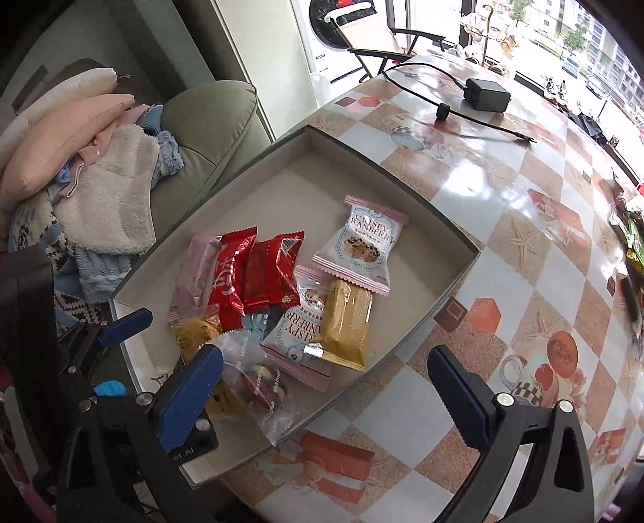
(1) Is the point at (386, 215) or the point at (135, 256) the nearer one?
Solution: the point at (386, 215)
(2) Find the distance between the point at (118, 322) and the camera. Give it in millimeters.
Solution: 147 millimetres
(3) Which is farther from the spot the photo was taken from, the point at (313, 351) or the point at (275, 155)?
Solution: the point at (275, 155)
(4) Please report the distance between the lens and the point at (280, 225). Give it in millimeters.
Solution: 226 millimetres
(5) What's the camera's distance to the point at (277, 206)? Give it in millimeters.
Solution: 234 millimetres
